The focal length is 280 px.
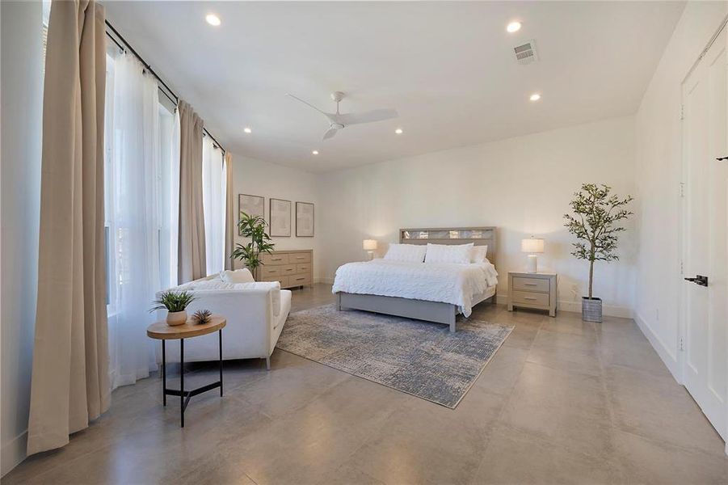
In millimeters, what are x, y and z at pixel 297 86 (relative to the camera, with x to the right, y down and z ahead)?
(-806, -1892, 3463)

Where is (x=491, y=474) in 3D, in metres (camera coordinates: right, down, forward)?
(0.65, 1.19, 1.46)

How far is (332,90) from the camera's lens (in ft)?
11.6

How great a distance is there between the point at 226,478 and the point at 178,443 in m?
0.50

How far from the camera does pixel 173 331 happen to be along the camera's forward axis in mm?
1900

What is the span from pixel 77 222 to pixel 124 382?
1.47 metres

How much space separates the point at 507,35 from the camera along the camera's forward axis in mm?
2566

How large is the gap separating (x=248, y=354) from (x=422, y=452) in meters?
1.74

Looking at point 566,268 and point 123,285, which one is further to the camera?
point 566,268

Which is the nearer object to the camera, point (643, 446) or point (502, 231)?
point (643, 446)

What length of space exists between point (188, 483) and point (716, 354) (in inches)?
127

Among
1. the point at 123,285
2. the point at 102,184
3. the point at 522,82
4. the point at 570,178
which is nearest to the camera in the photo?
the point at 102,184

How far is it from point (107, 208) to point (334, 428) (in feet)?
7.83

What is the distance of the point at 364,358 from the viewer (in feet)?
9.64

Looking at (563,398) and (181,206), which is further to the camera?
(181,206)

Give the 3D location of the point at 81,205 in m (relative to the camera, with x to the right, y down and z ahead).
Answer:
(-1.79, -0.23, 1.80)

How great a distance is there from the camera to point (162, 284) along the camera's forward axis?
3082 millimetres

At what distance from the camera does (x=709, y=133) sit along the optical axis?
6.59 feet

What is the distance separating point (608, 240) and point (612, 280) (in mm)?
652

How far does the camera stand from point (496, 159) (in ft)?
18.1

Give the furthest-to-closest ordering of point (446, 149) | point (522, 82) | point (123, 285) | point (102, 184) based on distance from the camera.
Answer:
1. point (446, 149)
2. point (522, 82)
3. point (123, 285)
4. point (102, 184)

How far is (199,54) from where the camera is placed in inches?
112

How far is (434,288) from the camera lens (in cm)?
391
